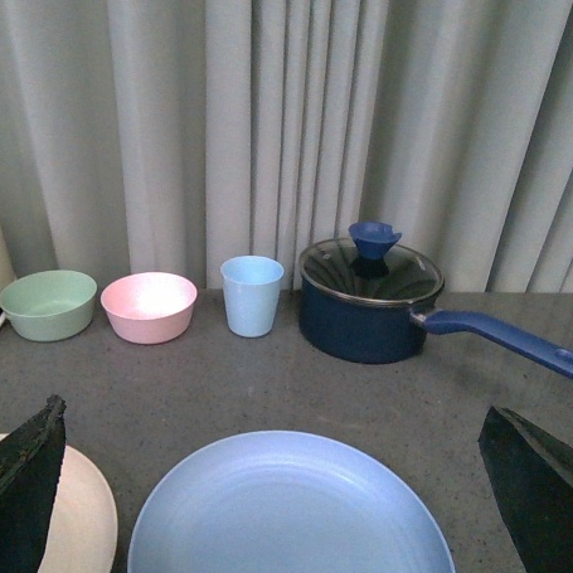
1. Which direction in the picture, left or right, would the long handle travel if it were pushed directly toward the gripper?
left
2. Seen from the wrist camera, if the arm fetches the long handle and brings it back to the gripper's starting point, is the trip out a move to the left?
no
